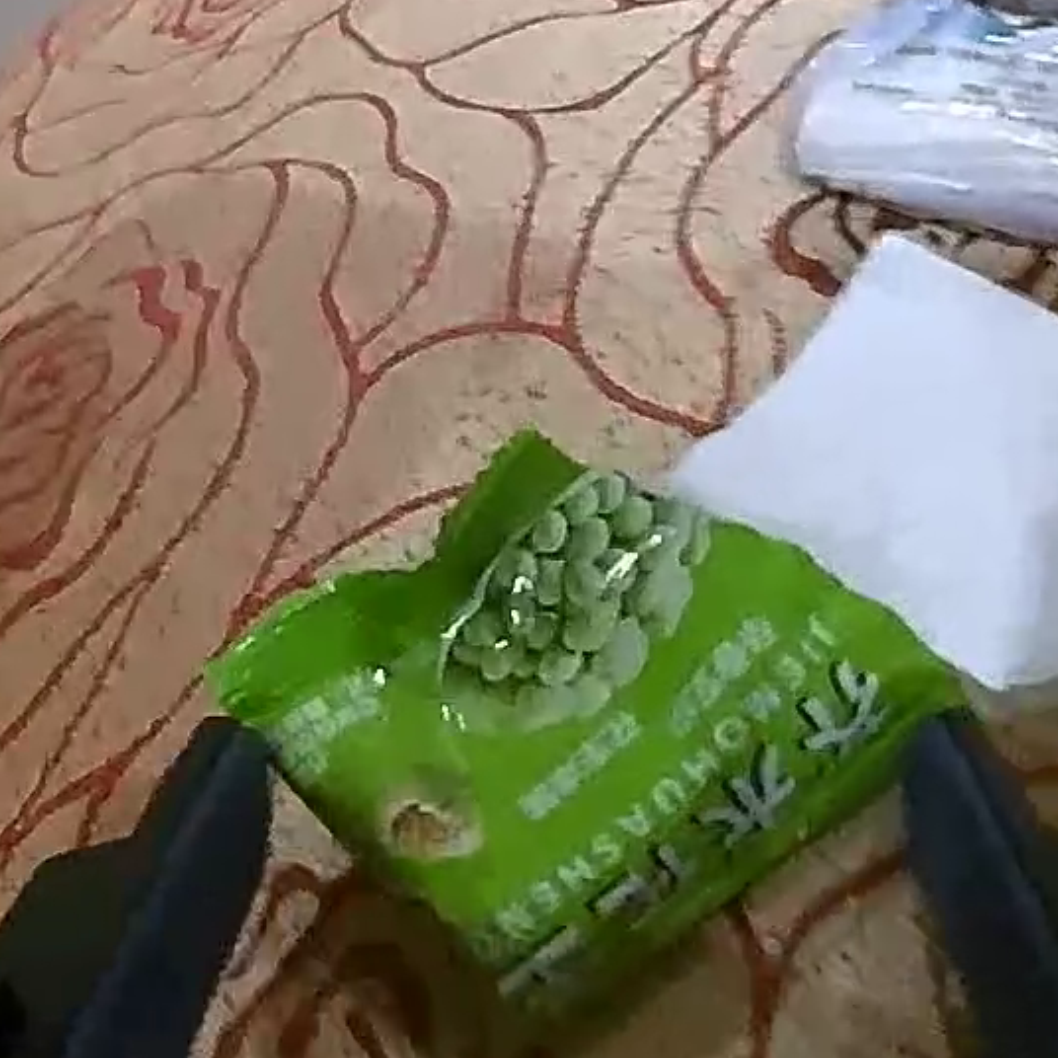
To grasp the green packet, the gripper must open about 5.0 centimeters.
